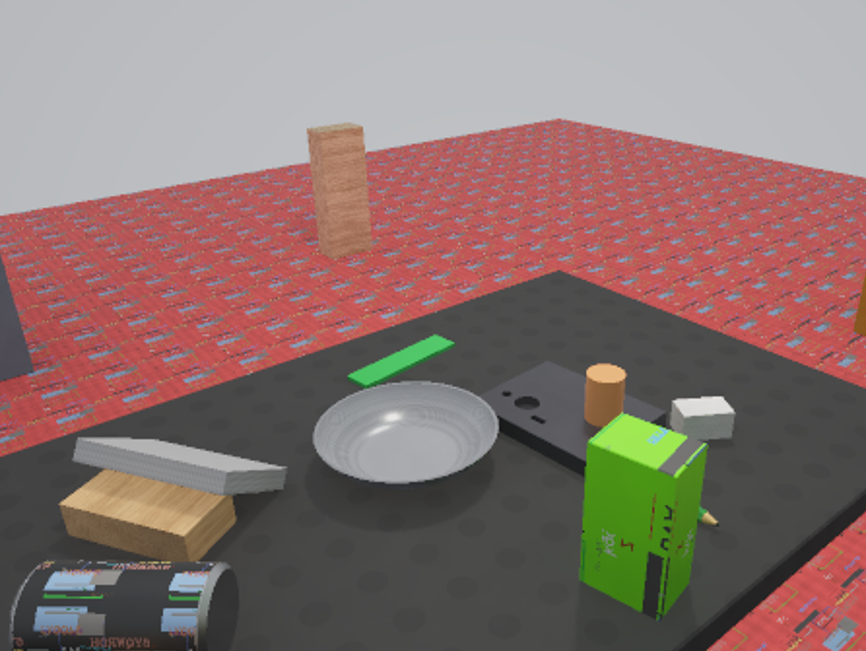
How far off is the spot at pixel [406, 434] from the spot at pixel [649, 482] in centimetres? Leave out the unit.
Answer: 30.4
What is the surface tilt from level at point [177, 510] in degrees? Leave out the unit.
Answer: 0
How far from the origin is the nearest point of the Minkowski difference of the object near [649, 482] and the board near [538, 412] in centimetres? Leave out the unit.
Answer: 8.6
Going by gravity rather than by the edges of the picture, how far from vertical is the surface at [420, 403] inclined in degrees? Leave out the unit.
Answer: 48
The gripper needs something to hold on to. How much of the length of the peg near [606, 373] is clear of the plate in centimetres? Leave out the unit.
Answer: 4.8
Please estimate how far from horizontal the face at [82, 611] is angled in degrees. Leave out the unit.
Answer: 41
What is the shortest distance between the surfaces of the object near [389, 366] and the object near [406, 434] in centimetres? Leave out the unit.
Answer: 6.1
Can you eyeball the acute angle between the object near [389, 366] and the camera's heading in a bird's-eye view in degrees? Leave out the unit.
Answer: 47
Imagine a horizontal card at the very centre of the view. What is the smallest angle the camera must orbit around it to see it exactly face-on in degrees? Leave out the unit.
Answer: 65
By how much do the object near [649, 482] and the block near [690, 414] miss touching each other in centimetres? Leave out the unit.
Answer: 16.7
